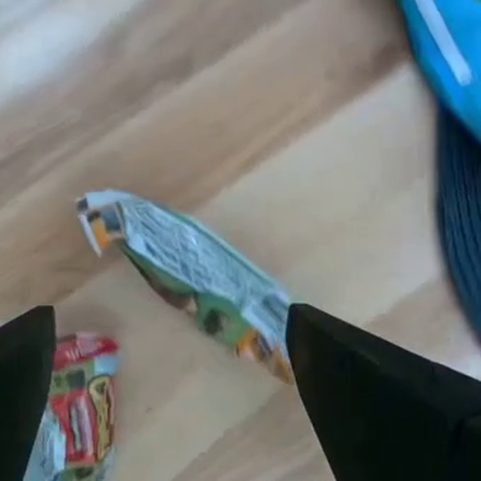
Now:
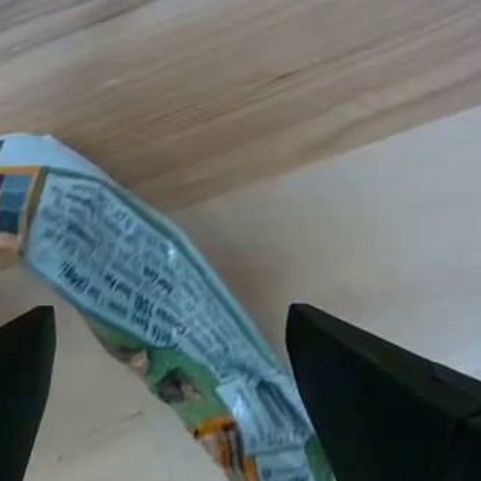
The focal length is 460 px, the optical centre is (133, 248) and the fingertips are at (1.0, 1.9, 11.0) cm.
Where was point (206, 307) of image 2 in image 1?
[220, 260]
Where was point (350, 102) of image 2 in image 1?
[264, 131]
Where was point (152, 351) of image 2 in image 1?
[196, 296]
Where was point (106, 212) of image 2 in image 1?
[155, 216]
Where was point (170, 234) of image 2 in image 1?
[189, 222]
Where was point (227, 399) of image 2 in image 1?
[248, 318]
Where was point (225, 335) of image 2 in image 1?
[235, 275]
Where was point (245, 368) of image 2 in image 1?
[253, 292]
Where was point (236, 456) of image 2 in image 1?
[267, 352]
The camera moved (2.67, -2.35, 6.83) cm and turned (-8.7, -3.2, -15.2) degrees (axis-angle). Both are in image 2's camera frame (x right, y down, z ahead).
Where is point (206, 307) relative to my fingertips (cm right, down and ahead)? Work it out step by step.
Match in image 1: (220, 260)
Lens distortion: small
With the camera's turn undone = (220, 260) rotated by (8.7, 3.2, 15.2) degrees = (250, 217)
Disparity in y = 217 - 307 = -90 px
Pixels from centre = 217 - 248 = -31 px
Depth = (focal length · move down - pixels from centre · move ahead) / disparity = (460 · (-2.35) - (-31) · 6.83) / (-90) = (-1081 - (-211.73)) / (-90) = -869.27 / (-90) = 9.7 cm
Right of the camera = (x - centre x) · depth / focal length = (206 - 133) · 9.7 / 460 = 1.5 cm
Down from the camera = (y - centre y) · depth / focal length = (307 - 248) · 9.7 / 460 = 1.2 cm
From the fingertips = (right, down, depth) - fingertips = (1.5, 1.2, 9.7) - (1.0, 1.9, 11.0) = (0.5, -0.7, -1.3) cm
Between the fingers? maybe
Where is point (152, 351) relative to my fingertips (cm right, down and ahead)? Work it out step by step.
Match in image 1: (196, 296)
Lens distortion: small
With the camera's turn undone = (196, 296) rotated by (8.7, 3.2, 15.2) degrees = (216, 245)
Disparity in y = 245 - 351 = -106 px
Pixels from centre = 245 - 248 = -3 px
Depth = (focal length · move down - pixels from centre · move ahead) / disparity = (460 · (-2.35) - (-3) · 6.83) / (-106) = (-1081 - (-20.49)) / (-106) = -1060.51 / (-106) = 10.0 cm
Right of the camera = (x - centre x) · depth / focal length = (152 - 133) · 10.0 / 460 = 0.4 cm
Down from the camera = (y - centre y) · depth / focal length = (351 - 248) · 10.0 / 460 = 2.2 cm
From the fingertips = (right, down, depth) - fingertips = (0.4, 2.2, 10.0) - (1.0, 1.9, 11.0) = (-0.6, 0.3, -1.0) cm
Between the fingers? yes
